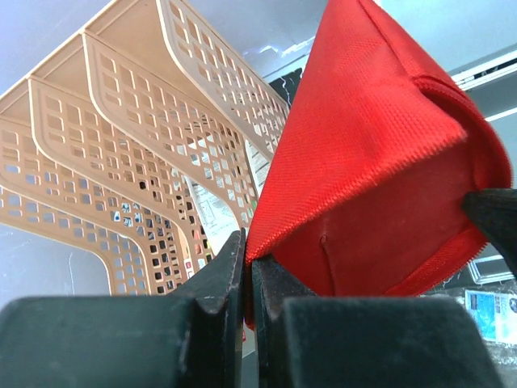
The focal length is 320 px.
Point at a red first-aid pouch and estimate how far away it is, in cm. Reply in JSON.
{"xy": [384, 145], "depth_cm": 8.6}
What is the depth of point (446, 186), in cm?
13.9
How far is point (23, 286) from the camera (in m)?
0.43
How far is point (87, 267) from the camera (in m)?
0.51
